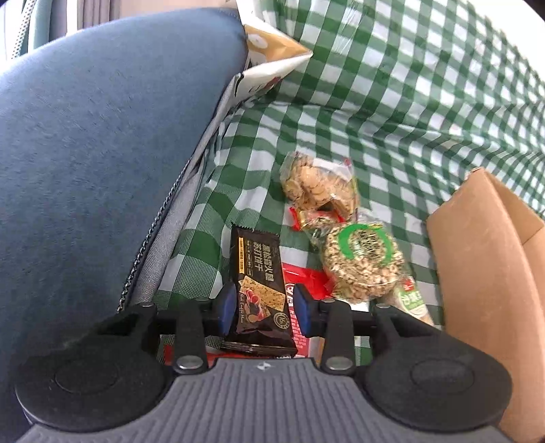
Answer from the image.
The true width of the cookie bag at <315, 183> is 2.2 in.
